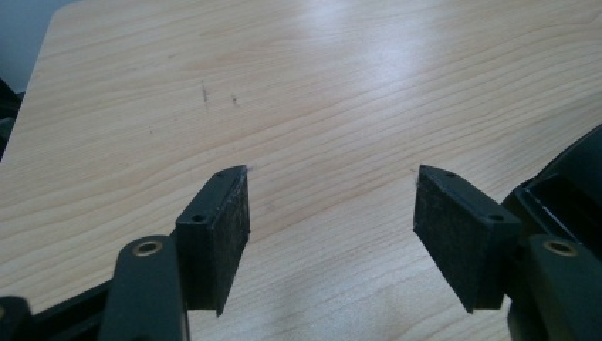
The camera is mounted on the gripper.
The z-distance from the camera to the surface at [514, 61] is 0.226 m.
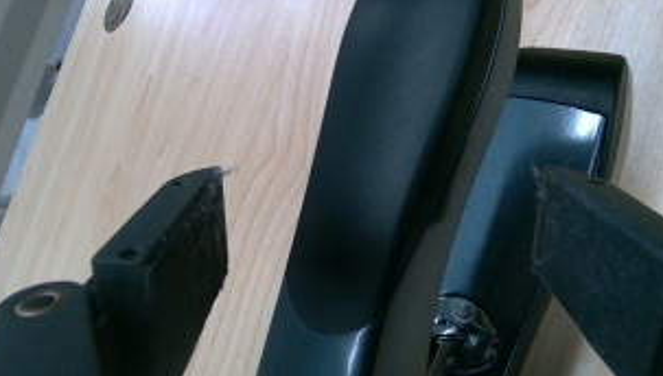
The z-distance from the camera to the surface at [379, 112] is 0.097 m.
